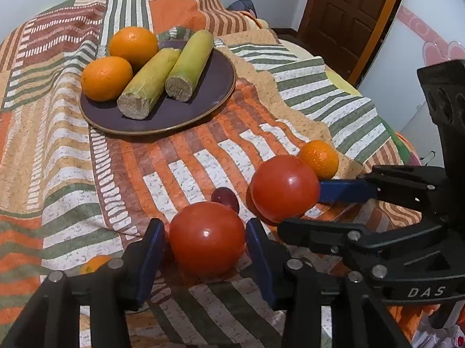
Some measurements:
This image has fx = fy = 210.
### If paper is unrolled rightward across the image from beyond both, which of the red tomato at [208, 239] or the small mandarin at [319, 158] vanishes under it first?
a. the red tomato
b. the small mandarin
a.

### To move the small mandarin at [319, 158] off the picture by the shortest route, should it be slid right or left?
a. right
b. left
a.

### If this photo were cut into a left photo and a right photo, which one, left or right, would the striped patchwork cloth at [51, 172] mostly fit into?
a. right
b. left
b.

